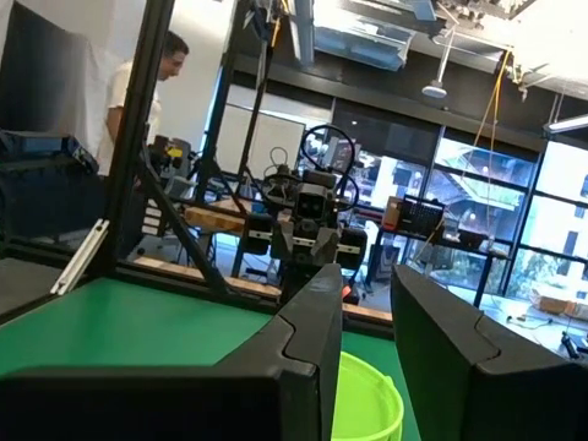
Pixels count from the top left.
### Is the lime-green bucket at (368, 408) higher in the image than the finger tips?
No.

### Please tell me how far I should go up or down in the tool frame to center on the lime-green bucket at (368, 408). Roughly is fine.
0.23 m down.

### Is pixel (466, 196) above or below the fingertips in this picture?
Above.

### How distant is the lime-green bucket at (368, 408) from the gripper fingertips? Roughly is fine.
0.29 m.

